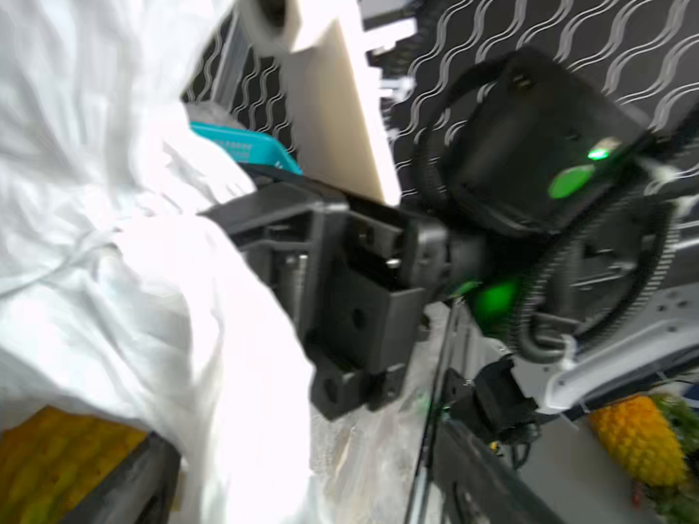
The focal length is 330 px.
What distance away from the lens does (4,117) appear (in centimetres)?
5.4

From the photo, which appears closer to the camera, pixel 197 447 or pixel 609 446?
pixel 197 447

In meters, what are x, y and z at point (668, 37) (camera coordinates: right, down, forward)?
(0.424, -0.281, 0.487)

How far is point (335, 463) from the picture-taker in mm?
388

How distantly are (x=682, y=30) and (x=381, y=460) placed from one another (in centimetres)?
65.6

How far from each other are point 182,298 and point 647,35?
0.678m

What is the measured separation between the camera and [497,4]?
534mm

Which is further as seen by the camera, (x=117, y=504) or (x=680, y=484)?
(x=680, y=484)

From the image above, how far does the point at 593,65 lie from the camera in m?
0.524

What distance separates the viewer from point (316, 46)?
108 millimetres

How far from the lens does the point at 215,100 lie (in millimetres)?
765

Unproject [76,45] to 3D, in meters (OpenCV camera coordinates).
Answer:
(-0.049, -0.036, 0.053)

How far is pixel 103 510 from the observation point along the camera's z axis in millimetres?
57

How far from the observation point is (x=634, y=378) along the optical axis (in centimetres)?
36.1

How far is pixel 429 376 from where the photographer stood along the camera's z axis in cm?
57.9

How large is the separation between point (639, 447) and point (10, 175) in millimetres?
930

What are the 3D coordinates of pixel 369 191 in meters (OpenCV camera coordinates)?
(0.007, -0.026, 0.129)

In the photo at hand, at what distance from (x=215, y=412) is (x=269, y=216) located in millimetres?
53

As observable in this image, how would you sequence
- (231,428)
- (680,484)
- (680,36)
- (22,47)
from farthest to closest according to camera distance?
(680,484) → (680,36) → (231,428) → (22,47)

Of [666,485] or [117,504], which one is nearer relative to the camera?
[117,504]

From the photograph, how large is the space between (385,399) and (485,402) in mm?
391

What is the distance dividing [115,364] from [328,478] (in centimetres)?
36.6

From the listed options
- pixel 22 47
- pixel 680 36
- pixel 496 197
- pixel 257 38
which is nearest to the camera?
pixel 22 47
